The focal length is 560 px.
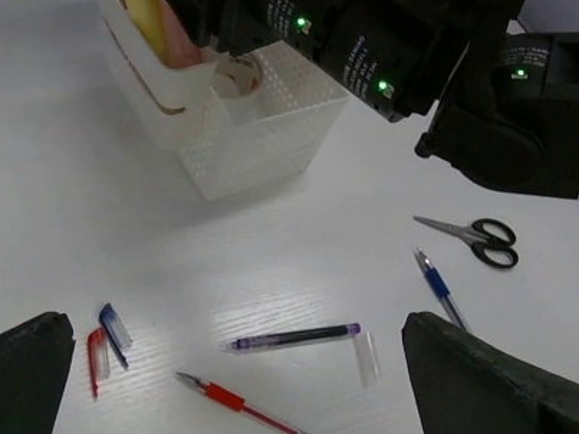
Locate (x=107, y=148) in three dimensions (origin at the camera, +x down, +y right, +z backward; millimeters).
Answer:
(-60, -162, -495)

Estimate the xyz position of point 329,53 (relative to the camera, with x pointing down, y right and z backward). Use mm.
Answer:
(-84, 20, -301)

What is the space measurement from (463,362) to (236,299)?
0.356 meters

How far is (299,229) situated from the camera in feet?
1.703

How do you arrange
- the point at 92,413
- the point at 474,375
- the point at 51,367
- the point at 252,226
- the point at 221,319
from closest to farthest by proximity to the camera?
the point at 474,375 → the point at 51,367 → the point at 92,413 → the point at 221,319 → the point at 252,226

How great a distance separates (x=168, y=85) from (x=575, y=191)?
266 millimetres

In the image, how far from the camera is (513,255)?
1.957 ft

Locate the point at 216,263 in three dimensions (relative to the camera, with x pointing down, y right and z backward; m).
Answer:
(0.039, -0.062, -0.468)

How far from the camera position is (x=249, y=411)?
0.403 metres

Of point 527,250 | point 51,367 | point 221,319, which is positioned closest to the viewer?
point 51,367

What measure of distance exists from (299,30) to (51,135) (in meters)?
0.276

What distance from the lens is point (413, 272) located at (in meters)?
0.539

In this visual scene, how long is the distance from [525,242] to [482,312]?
123 mm

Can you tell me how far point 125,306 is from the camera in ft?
1.372

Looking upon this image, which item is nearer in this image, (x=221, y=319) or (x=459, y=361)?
(x=459, y=361)

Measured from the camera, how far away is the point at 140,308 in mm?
421

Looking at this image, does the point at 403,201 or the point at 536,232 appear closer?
the point at 403,201

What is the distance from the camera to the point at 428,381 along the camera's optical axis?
13.0 cm

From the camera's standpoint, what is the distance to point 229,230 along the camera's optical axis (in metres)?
0.490

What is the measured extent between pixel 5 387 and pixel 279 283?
0.375m

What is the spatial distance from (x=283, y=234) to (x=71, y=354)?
1.202 feet

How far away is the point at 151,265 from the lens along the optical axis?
446 mm

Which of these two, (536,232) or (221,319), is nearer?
(221,319)
